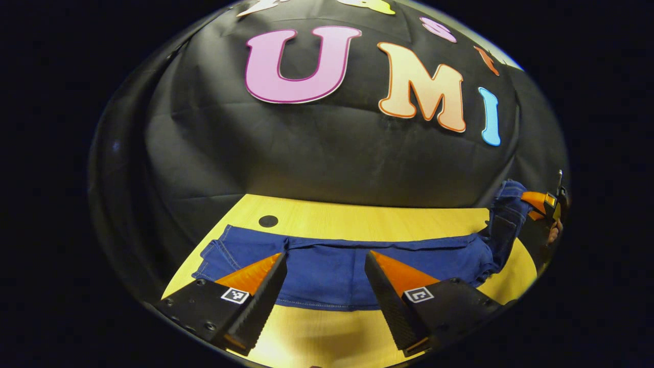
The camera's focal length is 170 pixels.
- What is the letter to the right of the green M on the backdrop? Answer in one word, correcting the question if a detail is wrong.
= Orange
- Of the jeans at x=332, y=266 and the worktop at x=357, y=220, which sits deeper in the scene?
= worktop
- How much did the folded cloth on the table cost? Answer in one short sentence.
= The photo doesn't show what the cloth cost.
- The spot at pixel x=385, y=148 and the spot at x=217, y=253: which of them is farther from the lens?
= spot at pixel x=385, y=148
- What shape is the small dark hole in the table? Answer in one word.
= Circular
